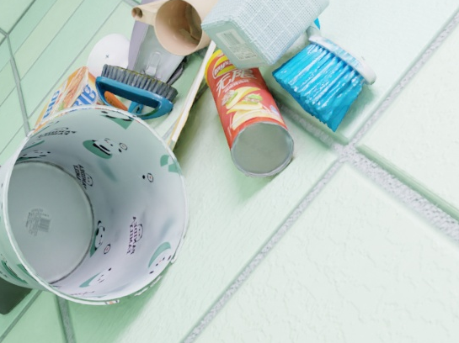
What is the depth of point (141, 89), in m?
1.194
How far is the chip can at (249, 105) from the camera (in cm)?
92.1
